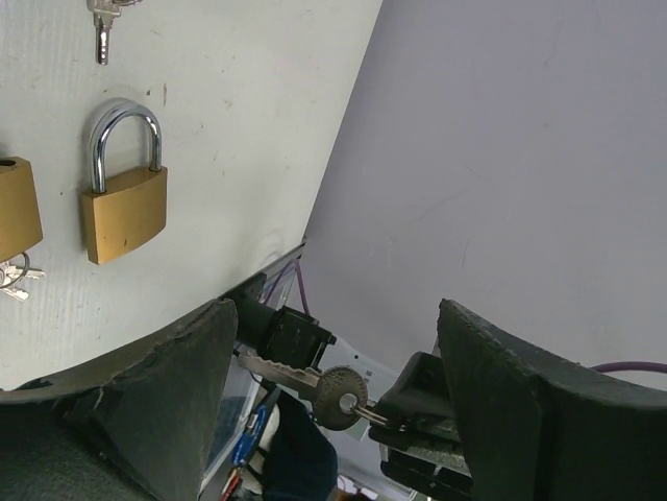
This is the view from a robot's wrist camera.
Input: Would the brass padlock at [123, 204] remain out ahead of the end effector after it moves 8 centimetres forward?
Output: yep
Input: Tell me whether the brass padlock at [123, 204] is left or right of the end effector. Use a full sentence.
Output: Horizontally, the brass padlock at [123, 204] is offset from the gripper to the left.
